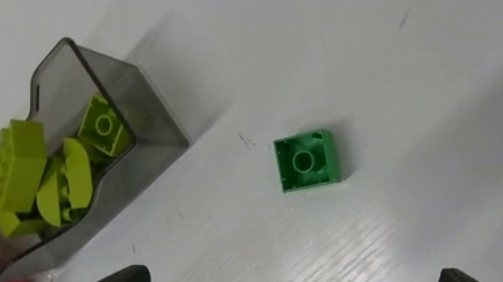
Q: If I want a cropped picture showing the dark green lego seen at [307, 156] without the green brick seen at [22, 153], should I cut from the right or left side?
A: left
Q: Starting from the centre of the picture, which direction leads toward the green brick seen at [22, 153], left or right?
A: left
